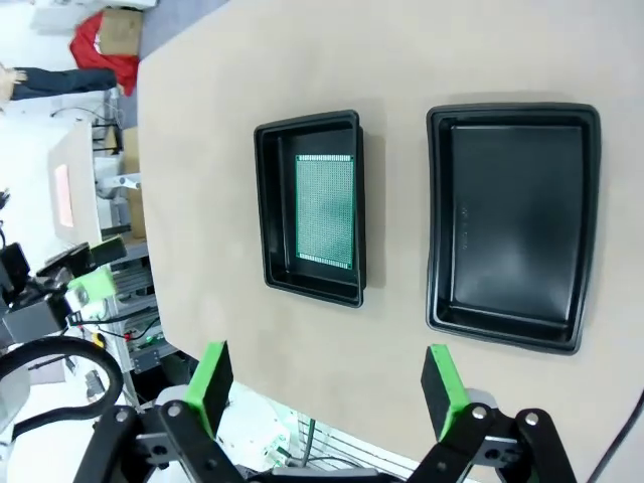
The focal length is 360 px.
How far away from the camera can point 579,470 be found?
251 millimetres

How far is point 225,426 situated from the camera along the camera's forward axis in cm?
68.6

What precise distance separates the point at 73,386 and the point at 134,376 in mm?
723

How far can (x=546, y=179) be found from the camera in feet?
0.807

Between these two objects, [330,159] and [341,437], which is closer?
[330,159]

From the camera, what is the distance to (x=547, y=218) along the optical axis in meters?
0.252

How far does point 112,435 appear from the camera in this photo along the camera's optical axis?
7.7 cm

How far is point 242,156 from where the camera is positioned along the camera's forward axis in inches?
17.85

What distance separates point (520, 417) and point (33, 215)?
3299mm

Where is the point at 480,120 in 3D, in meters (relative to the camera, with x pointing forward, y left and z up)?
(0.259, -0.128, 0.106)

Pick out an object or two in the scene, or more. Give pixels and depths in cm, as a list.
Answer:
- green BCB (324,210): 38.9 cm

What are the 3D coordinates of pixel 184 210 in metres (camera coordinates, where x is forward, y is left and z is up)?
(0.566, 0.229, 0.067)

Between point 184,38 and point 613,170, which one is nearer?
point 613,170

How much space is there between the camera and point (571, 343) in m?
0.229

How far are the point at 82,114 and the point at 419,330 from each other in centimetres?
338.6

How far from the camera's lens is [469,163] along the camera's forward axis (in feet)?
0.931

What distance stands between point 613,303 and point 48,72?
10.148 ft

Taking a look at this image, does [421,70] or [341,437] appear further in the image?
[341,437]
